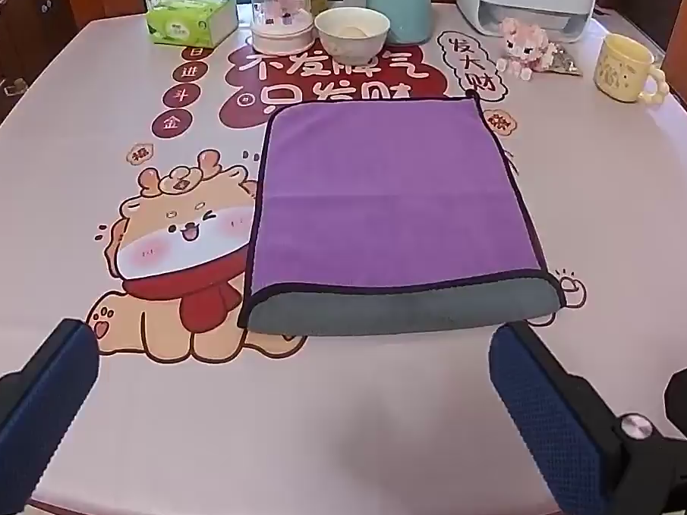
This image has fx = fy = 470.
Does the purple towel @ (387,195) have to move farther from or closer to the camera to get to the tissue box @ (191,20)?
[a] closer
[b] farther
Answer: b
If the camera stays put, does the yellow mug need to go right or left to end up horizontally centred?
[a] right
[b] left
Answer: b
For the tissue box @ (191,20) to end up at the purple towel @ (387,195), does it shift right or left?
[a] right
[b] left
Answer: a
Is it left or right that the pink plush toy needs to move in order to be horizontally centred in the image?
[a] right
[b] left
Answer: b
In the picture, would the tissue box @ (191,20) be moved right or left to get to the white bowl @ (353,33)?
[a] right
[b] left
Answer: a
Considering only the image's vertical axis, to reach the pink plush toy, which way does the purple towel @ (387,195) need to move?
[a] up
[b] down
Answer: a
